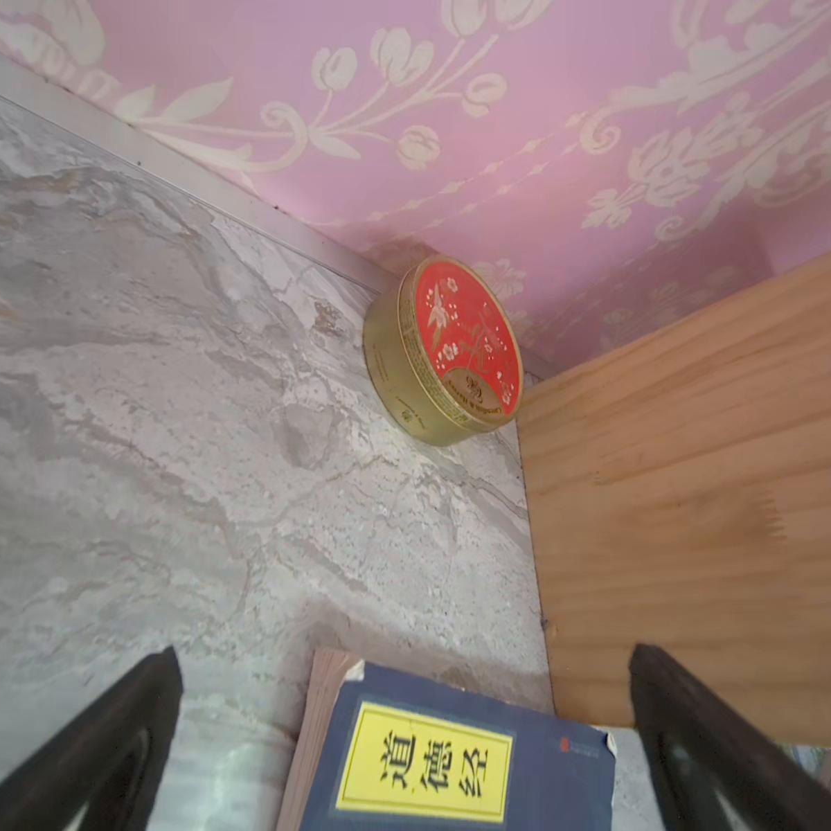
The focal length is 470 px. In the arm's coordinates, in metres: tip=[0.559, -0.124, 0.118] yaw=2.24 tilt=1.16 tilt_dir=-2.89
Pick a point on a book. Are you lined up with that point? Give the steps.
Book: at (413, 754)
Where the gripper would land, going straight down: (206, 682)
Error right in the image ≈ 0.084 m
Error up in the image ≈ -0.022 m
Image right, in the arm's axes = (cos(yaw), sin(yaw)) = (cos(2.24), sin(2.24)) = (-0.620, 0.784)
Image up, in the arm's axes = (-sin(yaw), cos(yaw)) = (-0.784, -0.620)
Move = error right * image right + error up * image up = 0.084 * (-0.620, 0.784) + (-0.022) * (-0.784, -0.620) = (-0.035, 0.079) m
Target = tip + move = (0.559, -0.124) + (-0.035, 0.079) = (0.524, -0.045) m
Length of the move = sqrt((-0.035)^2 + 0.079^2) = 0.086 m
Lined up (within 0.02 m)? 0.086 >= 0.02, so no
